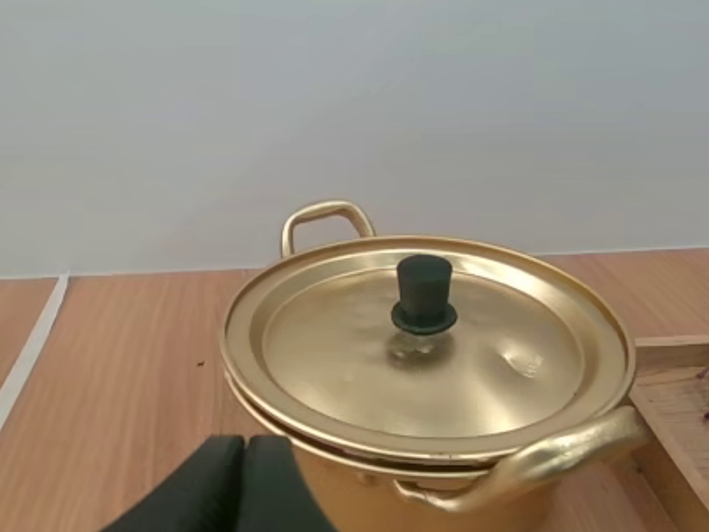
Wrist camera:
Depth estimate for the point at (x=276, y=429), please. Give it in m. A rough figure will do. approx. 0.24 m
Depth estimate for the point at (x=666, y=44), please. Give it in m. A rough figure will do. approx. 0.45 m
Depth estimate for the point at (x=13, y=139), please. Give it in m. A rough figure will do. approx. 0.43 m
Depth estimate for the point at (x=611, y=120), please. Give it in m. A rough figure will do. approx. 0.47 m
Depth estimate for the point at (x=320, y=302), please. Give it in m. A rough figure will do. approx. 0.32 m
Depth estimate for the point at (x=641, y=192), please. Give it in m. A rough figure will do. approx. 0.50 m
